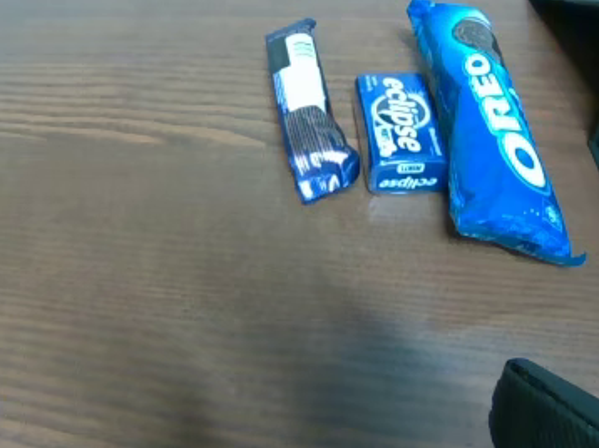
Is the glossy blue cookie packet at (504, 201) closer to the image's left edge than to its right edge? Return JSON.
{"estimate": "no"}
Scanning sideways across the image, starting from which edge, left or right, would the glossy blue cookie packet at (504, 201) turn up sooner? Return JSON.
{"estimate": "right"}
